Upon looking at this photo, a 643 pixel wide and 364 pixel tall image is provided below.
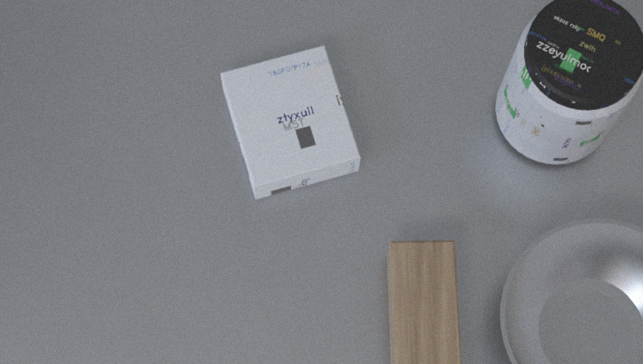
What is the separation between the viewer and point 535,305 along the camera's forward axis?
805 mm

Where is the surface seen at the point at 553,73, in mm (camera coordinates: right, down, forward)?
(135, -63, 741)

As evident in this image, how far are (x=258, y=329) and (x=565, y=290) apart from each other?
197 mm

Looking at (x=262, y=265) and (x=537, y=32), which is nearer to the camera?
(x=537, y=32)

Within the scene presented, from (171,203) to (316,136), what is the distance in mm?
105

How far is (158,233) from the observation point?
823mm

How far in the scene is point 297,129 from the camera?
32.07 inches

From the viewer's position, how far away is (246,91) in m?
0.822

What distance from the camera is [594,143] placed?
0.813 metres

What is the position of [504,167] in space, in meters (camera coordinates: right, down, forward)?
(0.121, -0.010, 0.841)

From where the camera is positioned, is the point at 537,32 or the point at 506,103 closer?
the point at 537,32

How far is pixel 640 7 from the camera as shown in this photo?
87.7cm

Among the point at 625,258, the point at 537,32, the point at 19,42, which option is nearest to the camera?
the point at 537,32

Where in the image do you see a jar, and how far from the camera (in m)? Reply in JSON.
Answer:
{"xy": [569, 79], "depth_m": 0.741}

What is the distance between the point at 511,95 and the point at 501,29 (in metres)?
0.092

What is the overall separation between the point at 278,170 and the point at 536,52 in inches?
7.01

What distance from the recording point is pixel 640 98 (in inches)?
33.76

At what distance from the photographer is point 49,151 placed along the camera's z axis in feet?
2.750
